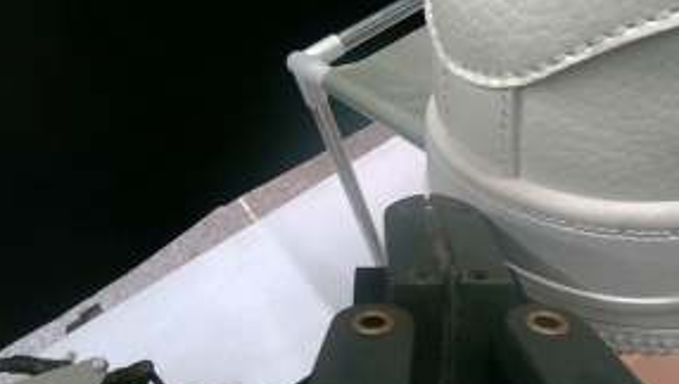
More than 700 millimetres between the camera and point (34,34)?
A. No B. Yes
B
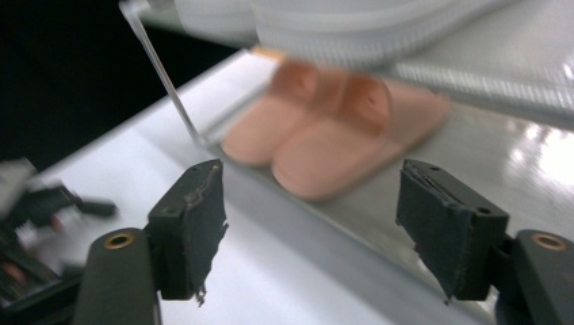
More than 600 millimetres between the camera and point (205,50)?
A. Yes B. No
A
